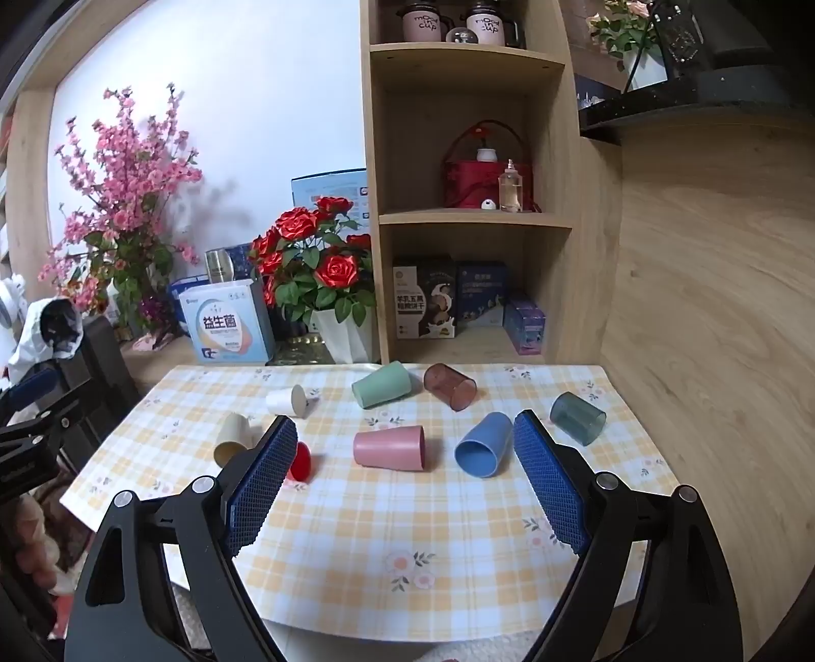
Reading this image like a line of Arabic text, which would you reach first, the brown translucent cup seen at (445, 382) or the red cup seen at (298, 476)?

the brown translucent cup

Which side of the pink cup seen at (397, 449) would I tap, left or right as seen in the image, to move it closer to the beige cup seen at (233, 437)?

right

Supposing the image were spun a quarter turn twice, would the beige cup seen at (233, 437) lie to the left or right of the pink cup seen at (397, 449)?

right

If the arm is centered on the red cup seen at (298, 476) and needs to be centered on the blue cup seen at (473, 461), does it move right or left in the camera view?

right

